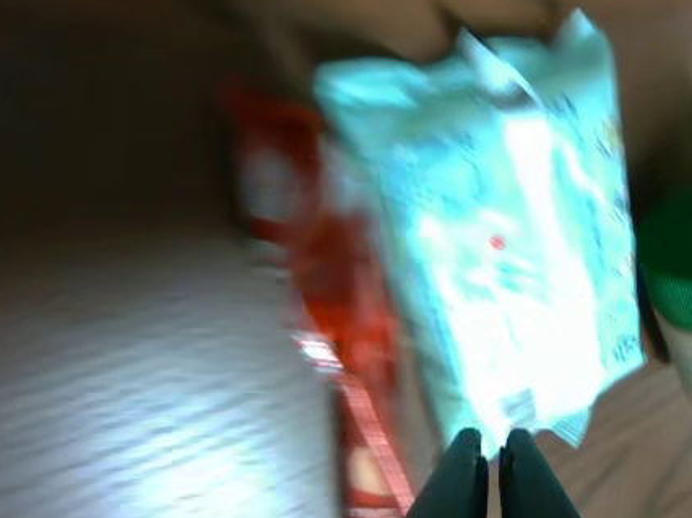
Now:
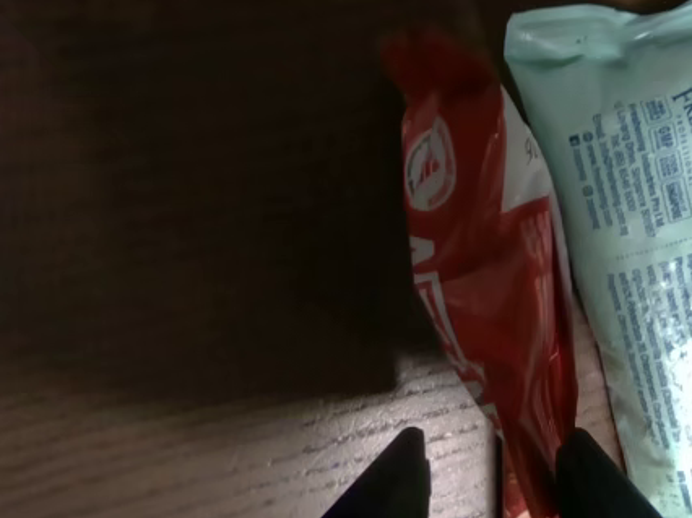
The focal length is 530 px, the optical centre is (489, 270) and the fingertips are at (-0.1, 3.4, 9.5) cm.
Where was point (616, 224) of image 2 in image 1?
[414, 223]
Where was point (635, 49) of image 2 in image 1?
[425, 100]
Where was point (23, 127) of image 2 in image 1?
out of view
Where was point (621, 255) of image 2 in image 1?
[418, 245]
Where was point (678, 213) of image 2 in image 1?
[455, 215]
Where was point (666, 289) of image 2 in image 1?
[451, 268]
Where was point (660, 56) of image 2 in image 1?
[441, 105]
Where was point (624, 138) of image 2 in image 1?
[417, 162]
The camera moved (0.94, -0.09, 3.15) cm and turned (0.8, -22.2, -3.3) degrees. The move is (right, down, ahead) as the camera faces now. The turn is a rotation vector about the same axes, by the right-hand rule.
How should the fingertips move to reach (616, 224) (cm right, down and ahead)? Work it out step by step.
In image 1: (414, 223)
Lens distortion: small
With the camera's turn undone = (414, 223) rotated by (-0.8, 22.2, 3.3) degrees = (625, 231)
Disparity in x = 625 - 616 = 9 px, too small to triangulate
Depth ≈ 9.1 cm
Right of the camera = (x - centre x) * depth / focal length = (616 - 489) * 9.1 / 530 = 2.2 cm
Down from the camera = (y - centre y) * depth / focal length = (224 - 270) * 9.1 / 530 = -0.8 cm
From the fingertips = (right, down, depth) - fingertips = (2.2, -0.8, 9.1) - (-0.1, 3.4, 9.5) = (2.3, -4.2, -0.4) cm
Between the fingers? no
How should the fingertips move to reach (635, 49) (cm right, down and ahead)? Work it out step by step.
In image 1: (425, 100)
Lens distortion: small
With the camera's turn undone = (425, 100) rotated by (-0.8, 22.2, 3.3) degrees = (644, 105)
Disparity in y = 105 - 49 = 56 px
Pixels from centre = 105 - 270 = -165 px
Depth = (focal length * move down - pixels from centre * move ahead) / disparity = (530 * (-0.09) - (-165) * 3.15) / 56 = (-47.7 - (-519.75)) / 56 = 472.05 / 56 = 8.4 cm
Right of the camera = (x - centre x) * depth / focal length = (635 - 489) * 8.4 / 530 = 2.3 cm
Down from the camera = (y - centre y) * depth / focal length = (49 - 270) * 8.4 / 530 = -3.5 cm
From the fingertips = (right, down, depth) - fingertips = (2.3, -3.5, 8.4) - (-0.1, 3.4, 9.5) = (2.4, -6.9, -1.1) cm
Between the fingers? no
